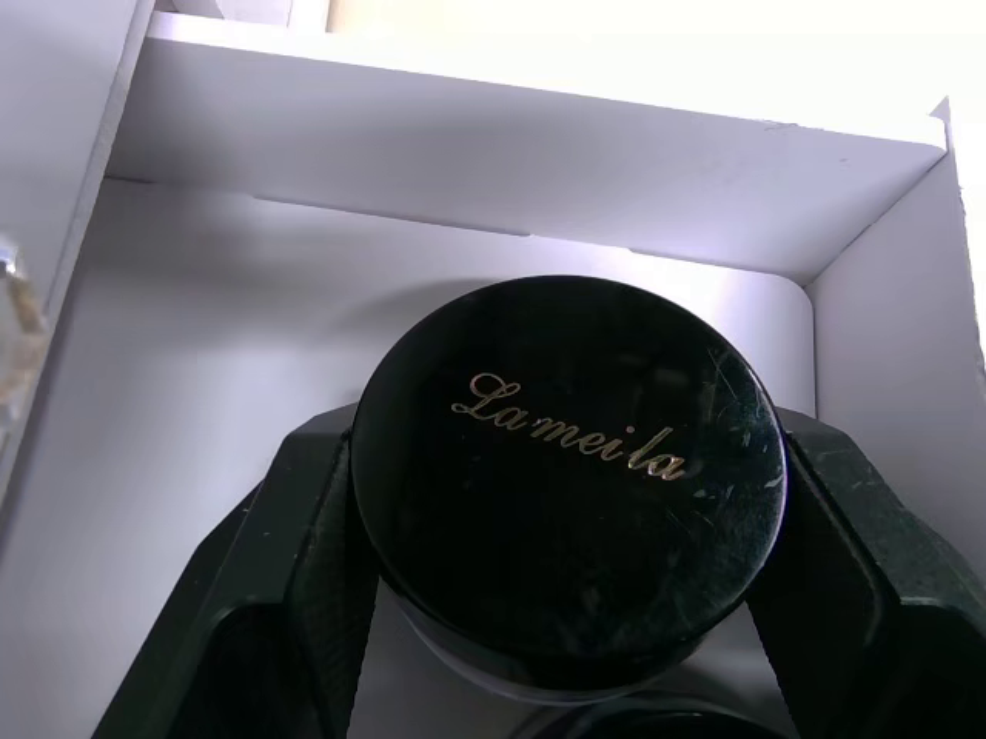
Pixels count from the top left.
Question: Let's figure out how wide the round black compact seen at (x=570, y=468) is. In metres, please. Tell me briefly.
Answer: The round black compact seen at (x=570, y=468) is approximately 0.048 m in width.

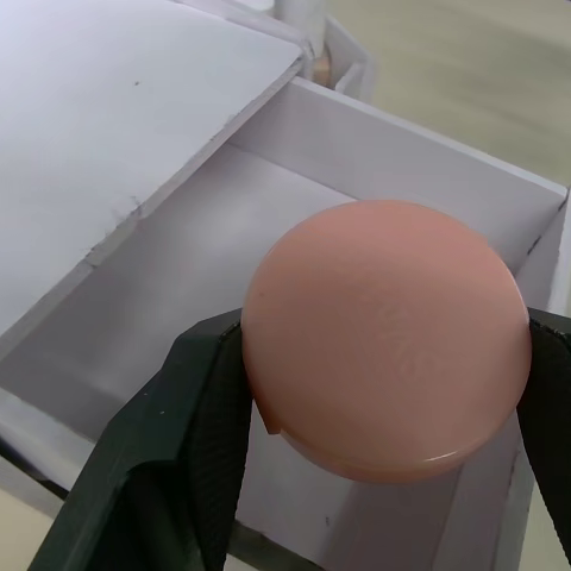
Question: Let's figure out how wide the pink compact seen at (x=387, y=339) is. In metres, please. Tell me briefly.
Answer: The pink compact seen at (x=387, y=339) is approximately 0.050 m in width.

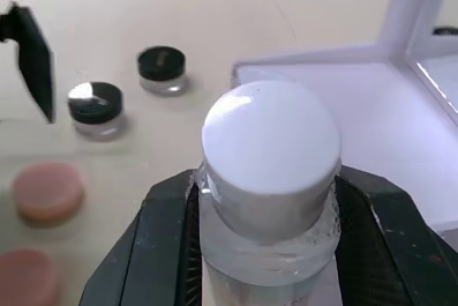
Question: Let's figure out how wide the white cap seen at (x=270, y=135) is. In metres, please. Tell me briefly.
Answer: The white cap seen at (x=270, y=135) is approximately 0.021 m in width.

